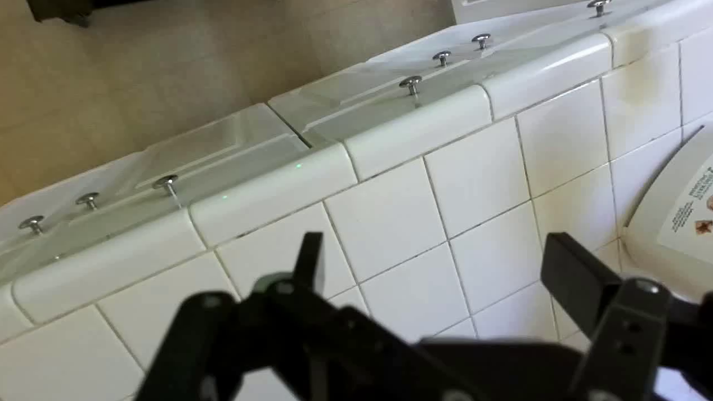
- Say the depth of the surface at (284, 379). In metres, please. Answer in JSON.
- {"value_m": 0.113}
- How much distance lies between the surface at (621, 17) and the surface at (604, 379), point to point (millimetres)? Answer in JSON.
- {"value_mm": 510}
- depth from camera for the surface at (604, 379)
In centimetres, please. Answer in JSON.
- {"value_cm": 7.3}
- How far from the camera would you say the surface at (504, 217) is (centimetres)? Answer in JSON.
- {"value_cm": 46.8}
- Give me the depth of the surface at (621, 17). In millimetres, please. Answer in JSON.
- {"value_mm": 453}
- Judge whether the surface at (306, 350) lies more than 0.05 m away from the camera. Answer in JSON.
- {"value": true}
